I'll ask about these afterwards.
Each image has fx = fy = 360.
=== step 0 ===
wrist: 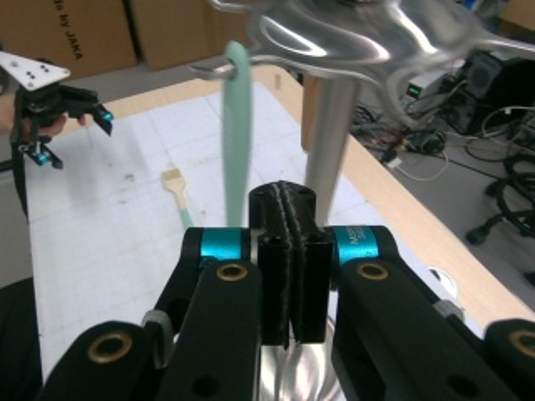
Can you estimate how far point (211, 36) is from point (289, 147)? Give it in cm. 162.2
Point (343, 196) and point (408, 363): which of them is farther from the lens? point (343, 196)
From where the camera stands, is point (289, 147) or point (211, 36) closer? point (289, 147)
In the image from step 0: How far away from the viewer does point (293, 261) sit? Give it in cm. 8.4
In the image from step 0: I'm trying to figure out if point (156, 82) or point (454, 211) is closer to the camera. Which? point (454, 211)
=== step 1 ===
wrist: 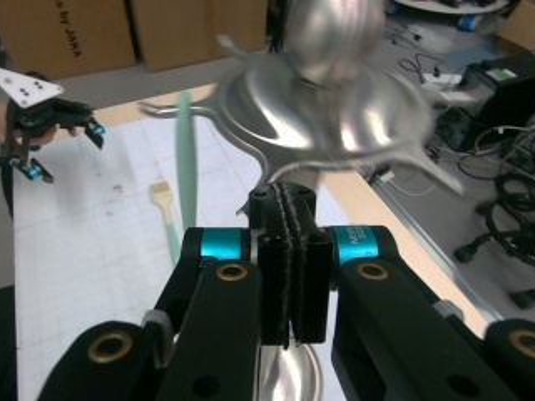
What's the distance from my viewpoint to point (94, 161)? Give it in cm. 65.1
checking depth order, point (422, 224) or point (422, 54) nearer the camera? point (422, 224)
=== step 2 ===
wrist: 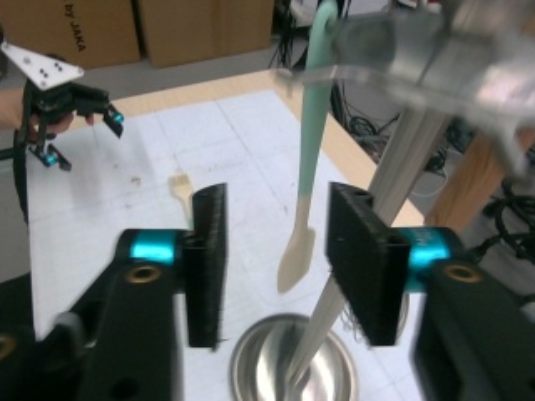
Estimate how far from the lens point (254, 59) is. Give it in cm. 212.2
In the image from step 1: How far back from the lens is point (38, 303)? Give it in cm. 47.0
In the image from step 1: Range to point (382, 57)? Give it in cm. 223.8
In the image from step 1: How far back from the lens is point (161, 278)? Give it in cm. 51.0
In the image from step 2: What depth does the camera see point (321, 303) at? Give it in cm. 27.2
